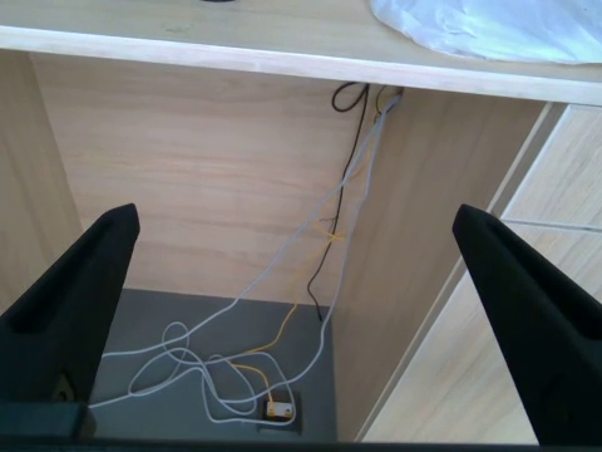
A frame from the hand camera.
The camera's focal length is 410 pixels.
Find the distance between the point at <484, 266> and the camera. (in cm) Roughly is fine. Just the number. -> 12
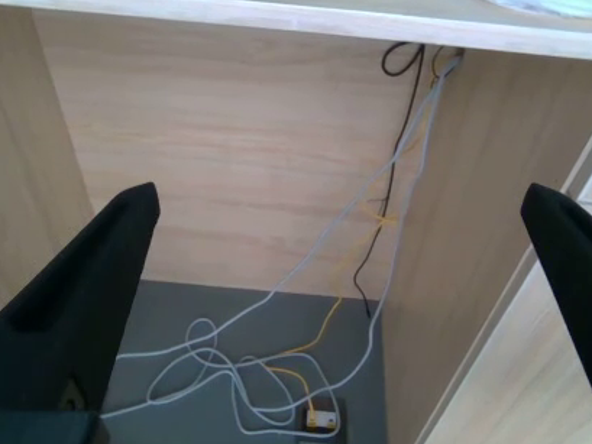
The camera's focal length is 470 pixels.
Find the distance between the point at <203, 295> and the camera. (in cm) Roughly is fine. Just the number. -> 134
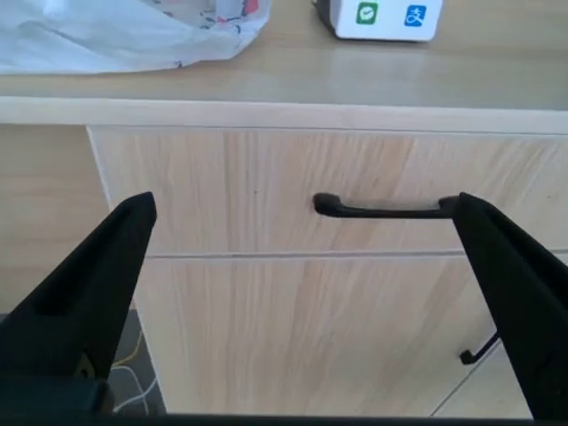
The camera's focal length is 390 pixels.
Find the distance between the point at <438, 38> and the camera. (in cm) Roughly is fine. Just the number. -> 35
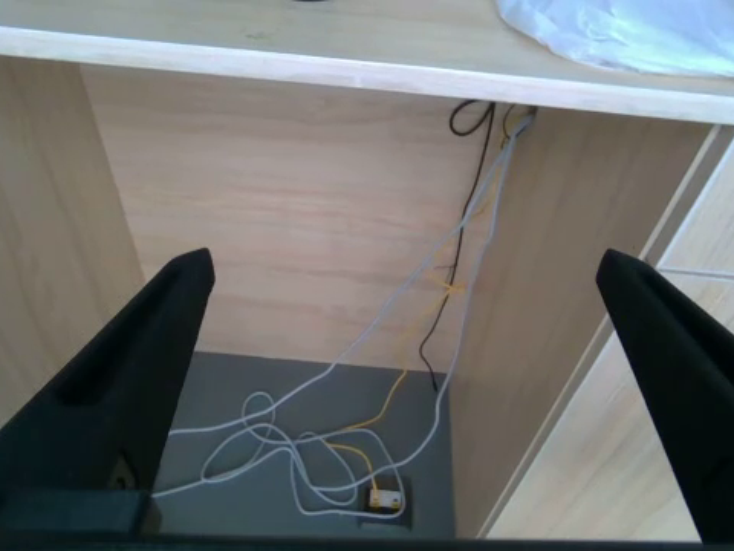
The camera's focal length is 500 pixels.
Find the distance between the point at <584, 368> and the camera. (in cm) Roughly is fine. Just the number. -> 54
